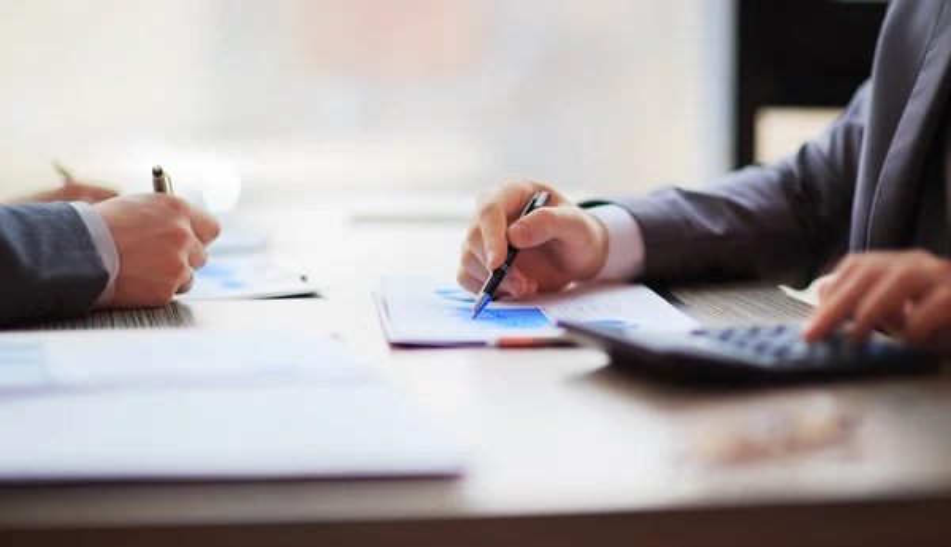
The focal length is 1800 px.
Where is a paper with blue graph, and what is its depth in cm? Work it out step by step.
Position in the image: (511, 317)
Edges: (381, 314), (688, 317)
Span in pixels = √((688 - 381)² + (317 - 314)²) = 307 px
Real span ≈ 24.1 cm
Distance = focal length · real span / span in pixels = 1800 · 24.1 / 307 = 141.3 cm
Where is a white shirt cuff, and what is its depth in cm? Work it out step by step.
Position in the image: (100, 246)
Edges: (87, 203), (111, 300)
Span in pixels = √((111 - 87)² + (300 - 203)²) = 100 px
Real span ≈ 7.9 cm
Distance = focal length · real span / span in pixels = 1800 · 7.9 / 100 = 142.2 cm
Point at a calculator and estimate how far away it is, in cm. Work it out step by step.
Position in the image: (750, 354)
Edges: (566, 335), (937, 363)
Span in pixels = √((937 - 566)² + (363 - 335)²) = 372 px
Real span ≈ 24.1 cm
Distance = focal length · real span / span in pixels = 1800 · 24.1 / 372 = 116.6 cm
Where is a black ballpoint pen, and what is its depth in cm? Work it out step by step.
Position in the image: (507, 263)
Edges: (474, 317), (542, 192)
Span in pixels = √((542 - 474)² + (317 - 192)²) = 142 px
Real span ≈ 11.3 cm
Distance = focal length · real span / span in pixels = 1800 · 11.3 / 142 = 143.2 cm
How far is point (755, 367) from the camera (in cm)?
114.3
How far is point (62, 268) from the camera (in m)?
1.38
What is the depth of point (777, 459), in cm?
102.4
